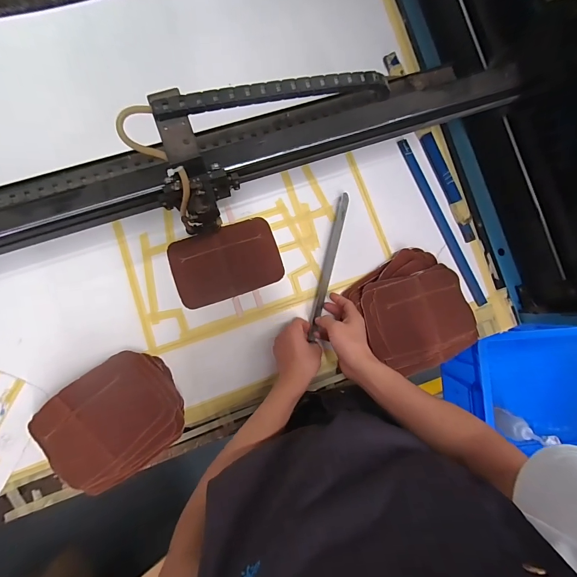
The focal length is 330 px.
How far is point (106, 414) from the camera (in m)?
0.501
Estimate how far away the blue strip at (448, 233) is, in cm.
65.7
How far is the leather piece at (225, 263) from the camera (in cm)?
62.0
